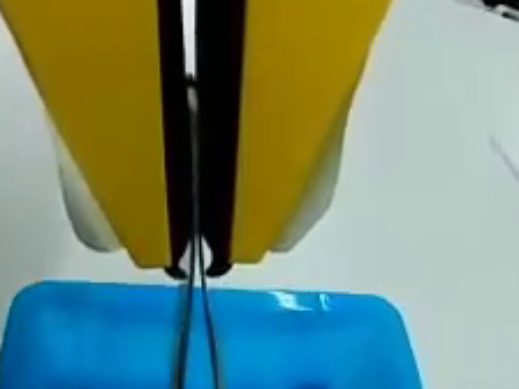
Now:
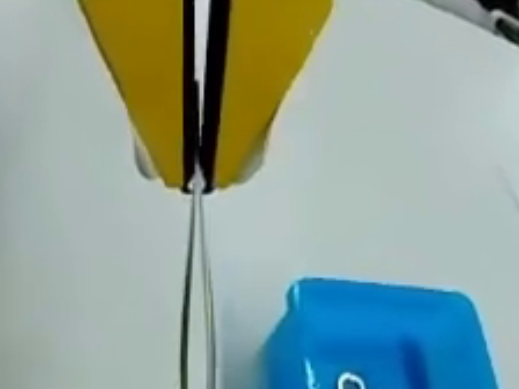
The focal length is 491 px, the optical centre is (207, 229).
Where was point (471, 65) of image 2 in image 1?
[452, 37]
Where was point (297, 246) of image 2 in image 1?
hidden
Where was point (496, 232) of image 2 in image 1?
[485, 213]
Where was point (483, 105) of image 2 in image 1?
[465, 73]
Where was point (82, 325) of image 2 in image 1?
out of view
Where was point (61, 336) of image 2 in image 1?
out of view
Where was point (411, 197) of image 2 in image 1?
[347, 178]
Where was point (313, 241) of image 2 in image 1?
hidden
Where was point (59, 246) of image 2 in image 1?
out of view
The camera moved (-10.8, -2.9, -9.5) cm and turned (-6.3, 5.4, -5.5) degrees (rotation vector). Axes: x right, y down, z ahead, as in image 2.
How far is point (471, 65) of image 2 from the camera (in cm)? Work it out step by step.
In image 1: (452, 37)
Lens distortion: too large to triangulate
Estimated depth ≈ 62.9 cm
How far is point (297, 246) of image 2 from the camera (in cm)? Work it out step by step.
In image 1: hidden, so can't triangulate
Estimated depth ≈ 31.9 cm
